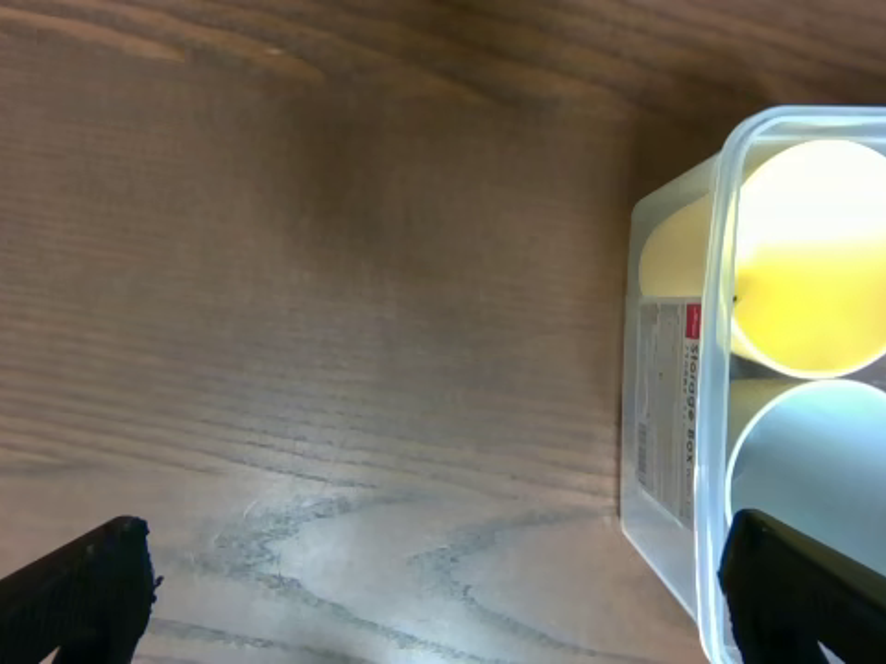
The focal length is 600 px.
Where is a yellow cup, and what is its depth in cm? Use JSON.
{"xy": [833, 220], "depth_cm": 21.9}
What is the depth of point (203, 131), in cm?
26.1
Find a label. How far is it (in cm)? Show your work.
Pixel: (669, 316)
Edge pixels: (662, 505), (669, 300)
Span in the image = √((669 − 662)² + (505 − 300)²) = 205 px
Physical span ≈ 8.0 cm
Distance = focal length × physical span ÷ span in the image = 600 × 8.0 ÷ 205 = 23.4 cm
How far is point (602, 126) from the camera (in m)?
0.276
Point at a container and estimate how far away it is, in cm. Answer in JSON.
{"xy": [682, 366], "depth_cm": 20.9}
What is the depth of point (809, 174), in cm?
20.5
